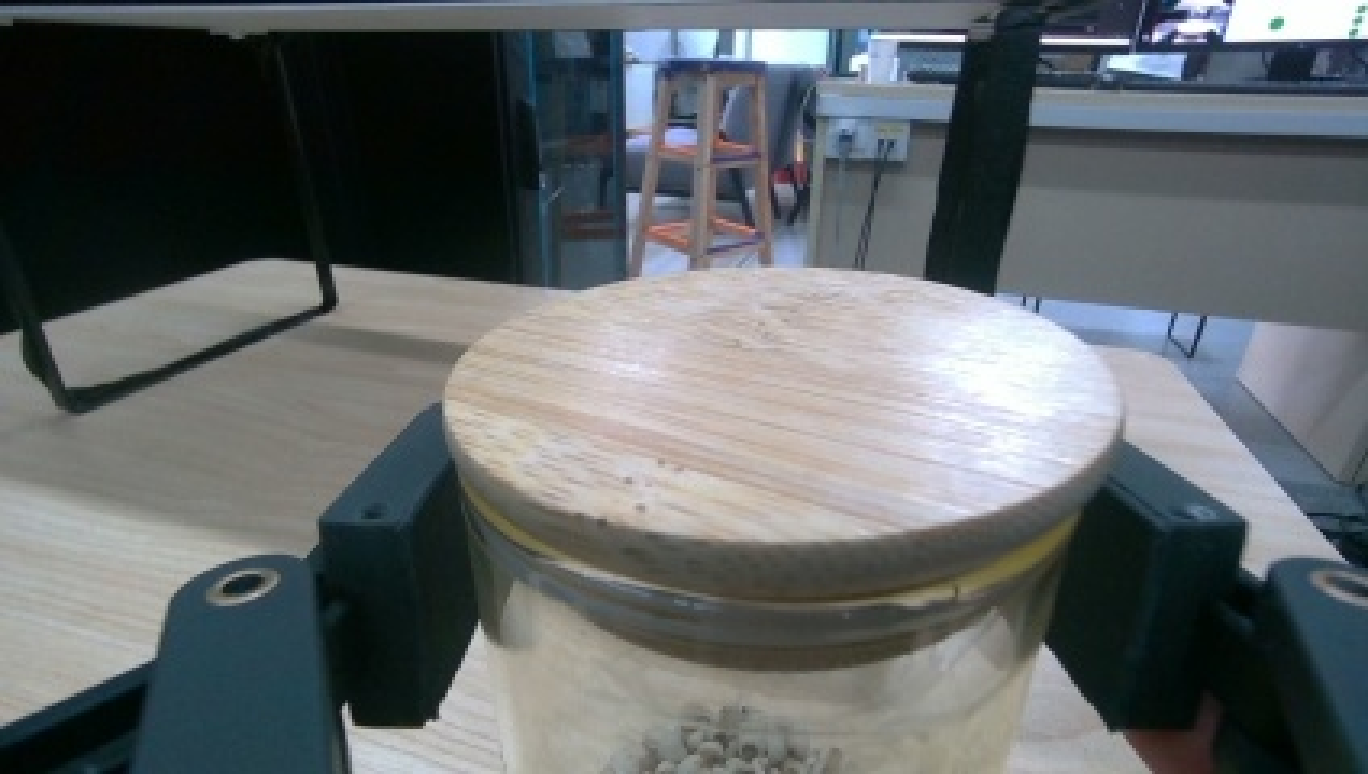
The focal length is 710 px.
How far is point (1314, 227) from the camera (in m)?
1.276
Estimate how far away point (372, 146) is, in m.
1.501
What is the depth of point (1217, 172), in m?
1.292
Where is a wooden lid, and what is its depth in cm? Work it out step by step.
Position in the image: (775, 433)
Edge pixels: (450, 433), (1117, 433)
Size in the image = 1117 − 450 = 667 px
Real size ≈ 6.1 cm
Distance = focal length × real size ÷ size in the image = 710 × 6.1 ÷ 667 = 6.5 cm
